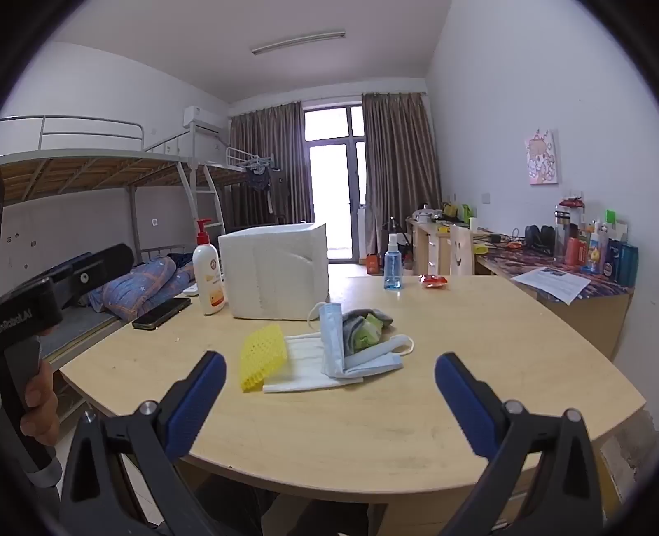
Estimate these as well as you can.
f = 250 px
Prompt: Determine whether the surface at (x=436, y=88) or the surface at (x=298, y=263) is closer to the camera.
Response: I'd say the surface at (x=298, y=263).

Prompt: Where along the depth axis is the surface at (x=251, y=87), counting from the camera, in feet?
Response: It's roughly 10.0 ft from the lens.

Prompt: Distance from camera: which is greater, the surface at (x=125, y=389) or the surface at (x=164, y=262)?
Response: The surface at (x=164, y=262) is farther.

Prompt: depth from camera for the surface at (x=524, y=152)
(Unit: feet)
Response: About 3.5 ft.

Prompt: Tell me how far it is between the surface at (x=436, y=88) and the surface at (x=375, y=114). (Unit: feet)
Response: I get 3.5 ft.

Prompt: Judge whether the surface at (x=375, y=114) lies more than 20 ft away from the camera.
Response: No.

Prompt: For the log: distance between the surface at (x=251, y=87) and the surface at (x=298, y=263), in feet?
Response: It's about 13.9 ft.

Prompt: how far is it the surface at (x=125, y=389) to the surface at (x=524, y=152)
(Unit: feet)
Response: Around 6.5 ft.

